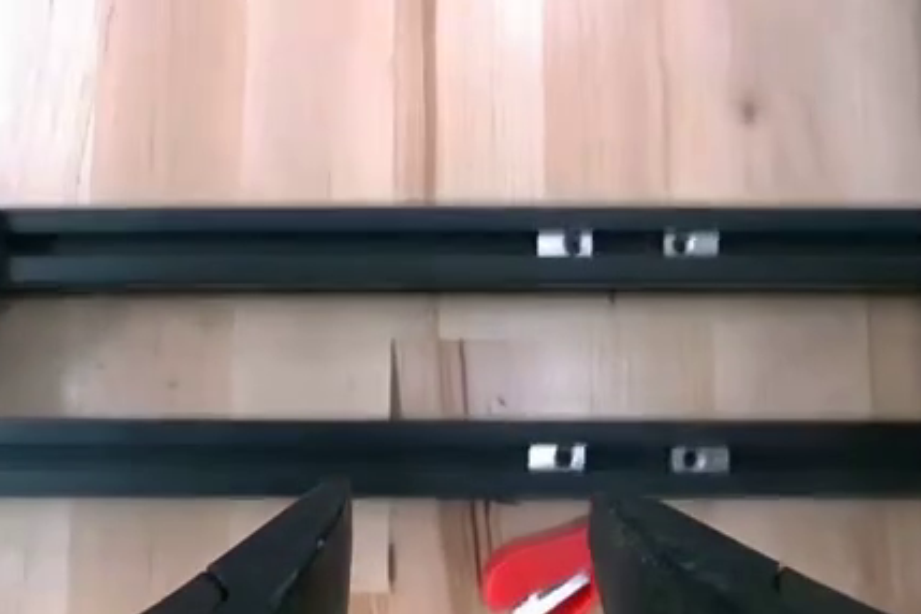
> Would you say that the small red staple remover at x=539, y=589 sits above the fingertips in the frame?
No.
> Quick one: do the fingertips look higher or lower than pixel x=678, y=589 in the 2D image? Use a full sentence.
In the 2D image, the fingertips appear higher than pixel x=678, y=589.
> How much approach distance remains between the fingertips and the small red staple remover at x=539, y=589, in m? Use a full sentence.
The gripper's remaining advance to be level with the small red staple remover at x=539, y=589 is 0.050 metres.
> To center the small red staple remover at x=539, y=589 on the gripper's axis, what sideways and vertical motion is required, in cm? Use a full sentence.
In the tool frame, pointing the fingers straight at the small red staple remover at x=539, y=589 calls for a shift of 2.1 centimetres right and 5.3 centimetres down.
